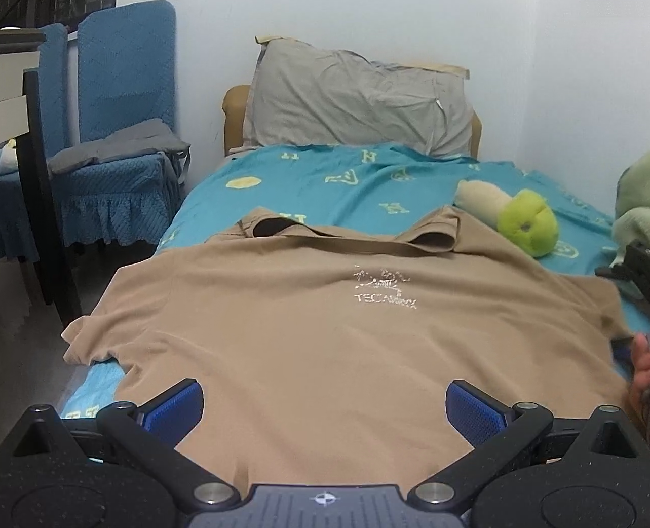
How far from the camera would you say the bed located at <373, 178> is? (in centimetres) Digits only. 72
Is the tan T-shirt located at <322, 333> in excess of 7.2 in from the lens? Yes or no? yes
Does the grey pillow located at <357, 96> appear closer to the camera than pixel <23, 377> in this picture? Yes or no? no
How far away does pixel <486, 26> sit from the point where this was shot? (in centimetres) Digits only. 109
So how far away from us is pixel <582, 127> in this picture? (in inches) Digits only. 39
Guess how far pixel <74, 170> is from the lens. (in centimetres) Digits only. 81
